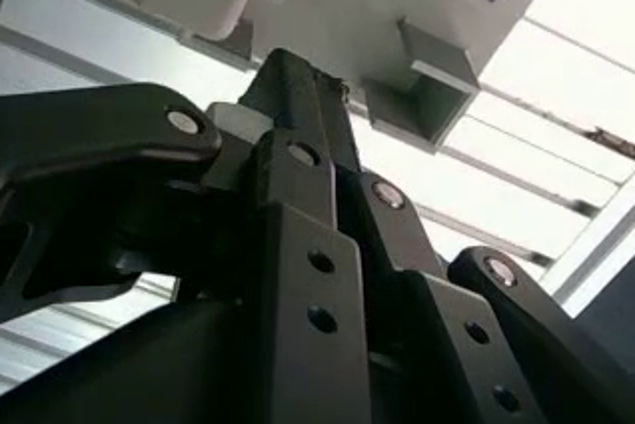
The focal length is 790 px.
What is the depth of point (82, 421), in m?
0.067
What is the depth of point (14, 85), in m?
0.395
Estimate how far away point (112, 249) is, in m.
0.107
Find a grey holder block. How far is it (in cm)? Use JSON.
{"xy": [418, 113], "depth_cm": 37.0}
